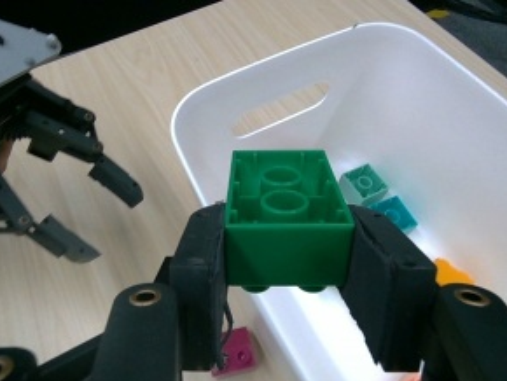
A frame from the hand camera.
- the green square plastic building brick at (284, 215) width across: 30 mm
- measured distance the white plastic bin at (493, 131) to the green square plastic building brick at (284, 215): 206 mm
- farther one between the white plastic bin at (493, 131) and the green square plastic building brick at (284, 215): The white plastic bin
